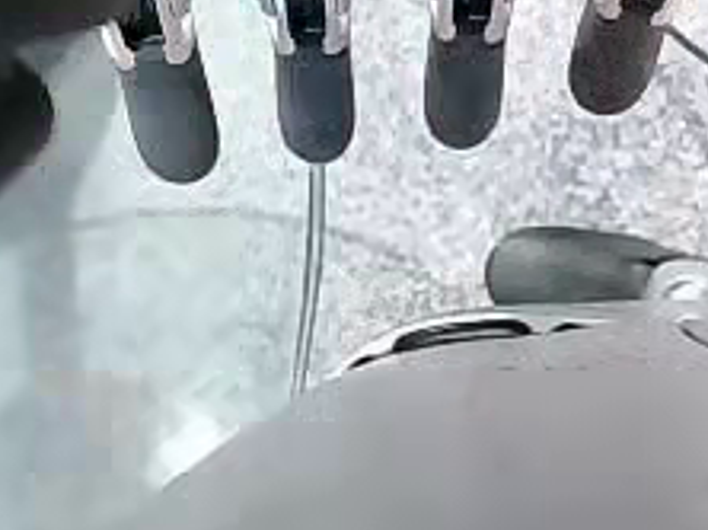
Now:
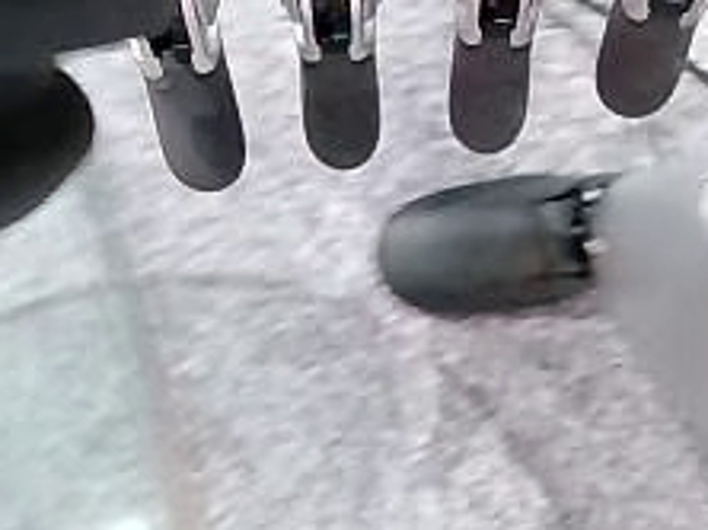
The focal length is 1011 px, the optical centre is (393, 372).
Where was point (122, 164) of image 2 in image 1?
hidden
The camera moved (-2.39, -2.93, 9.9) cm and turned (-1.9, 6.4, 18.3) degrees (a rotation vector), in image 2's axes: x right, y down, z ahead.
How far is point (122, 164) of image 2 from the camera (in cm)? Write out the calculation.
Same point in image 1: hidden, so can't triangulate
Depth ≈ 56.2 cm
